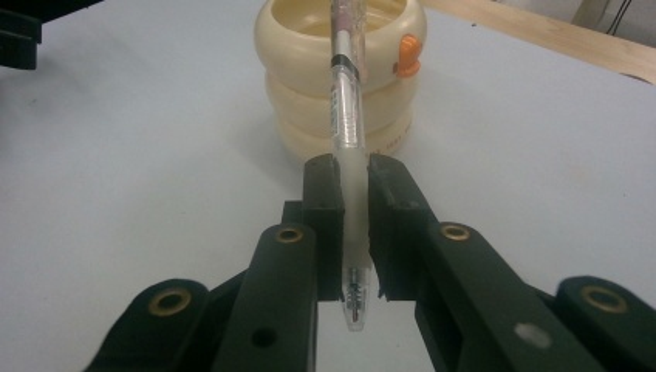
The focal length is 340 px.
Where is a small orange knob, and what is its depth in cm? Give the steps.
Location: (409, 65)
Edge pixels: (406, 77), (410, 34)
Span in pixels = √((410 − 406)² + (77 − 34)²) = 43 px
Actual span ≈ 2.2 cm
Depth = focal length × actual span / span in pixels = 340 × 2.2 / 43 = 17.4 cm
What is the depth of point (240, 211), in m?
0.230
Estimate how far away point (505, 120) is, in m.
0.268
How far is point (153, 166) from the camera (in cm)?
25.9
